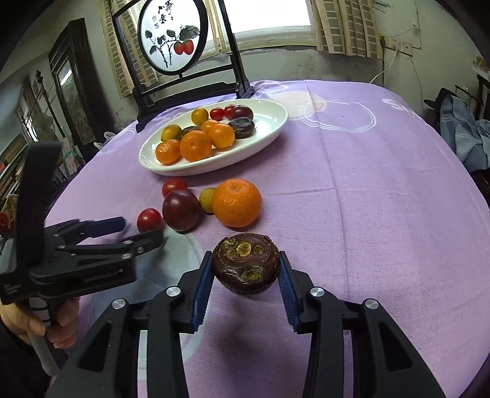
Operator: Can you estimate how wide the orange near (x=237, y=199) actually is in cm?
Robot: 4.3
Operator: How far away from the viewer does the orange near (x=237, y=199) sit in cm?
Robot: 15.8
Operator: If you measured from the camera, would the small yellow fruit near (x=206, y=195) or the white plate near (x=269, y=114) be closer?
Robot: small yellow fruit
